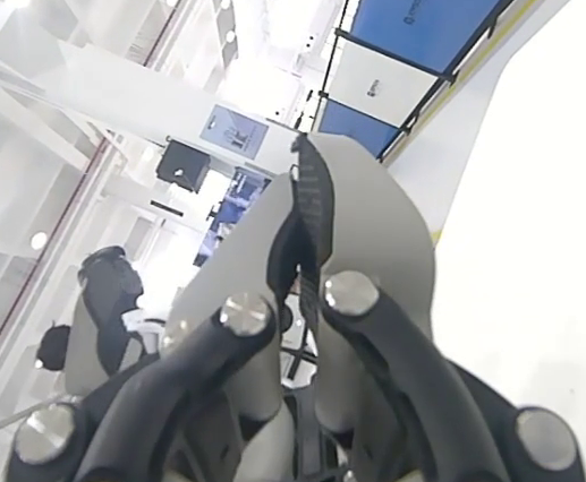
**I want the one farther from the camera, the spot at (x=395, y=337) or the spot at (x=34, y=208).**
spot at (x=34, y=208)

**I want the one farther from the camera, the spot at (x=476, y=237) or the spot at (x=482, y=336).**
spot at (x=476, y=237)

**Depth to the spot at (x=422, y=71), please. Give it in meters. Digits only.**
3.73

**What's the camera's distance to the spot at (x=489, y=32)? Give it in meters. Digits only.**
3.27

**Find the distance between the spot at (x=175, y=92) and the camera. Give it in meters. Digits only.**
3.71

**If you stretched a string from the spot at (x=395, y=337) straight to the spot at (x=175, y=92), how long would it be? Give it in meters. Digits only.**
3.91

**how far is the spot at (x=476, y=237) from the spot at (x=489, y=32) in real life
Give it in meters. Digits only.**
3.36

